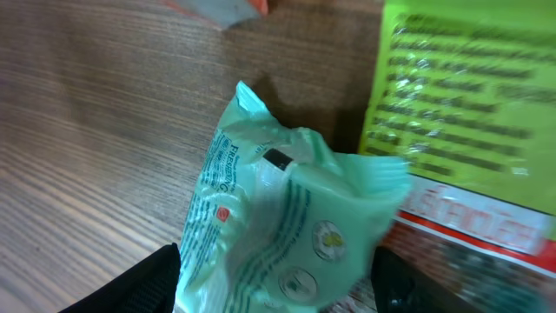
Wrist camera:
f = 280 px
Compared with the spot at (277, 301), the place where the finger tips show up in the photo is higher.
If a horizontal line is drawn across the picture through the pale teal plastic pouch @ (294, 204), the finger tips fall below it.
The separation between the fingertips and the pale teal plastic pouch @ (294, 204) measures 0.022 m.
